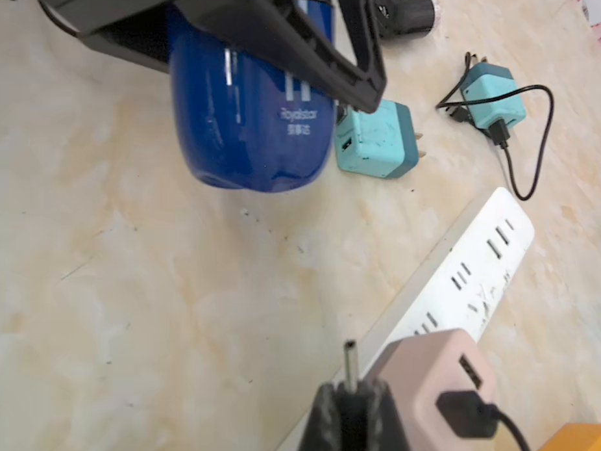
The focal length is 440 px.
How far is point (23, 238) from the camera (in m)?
0.165
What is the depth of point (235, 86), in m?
0.117
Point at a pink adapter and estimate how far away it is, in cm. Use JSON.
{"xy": [435, 392], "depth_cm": 14.8}
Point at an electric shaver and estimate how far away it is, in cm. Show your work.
Pixel: (245, 118)
Edges: (171, 85), (322, 168)
Apparent size = √((322 − 171)² + (168 − 85)²) = 172 px
True size ≈ 4.9 cm
Distance = focal length × true size ÷ apparent size = 440 × 4.9 ÷ 172 = 12.5 cm
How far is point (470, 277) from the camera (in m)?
0.249
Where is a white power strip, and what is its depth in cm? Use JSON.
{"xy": [481, 258], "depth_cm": 26.0}
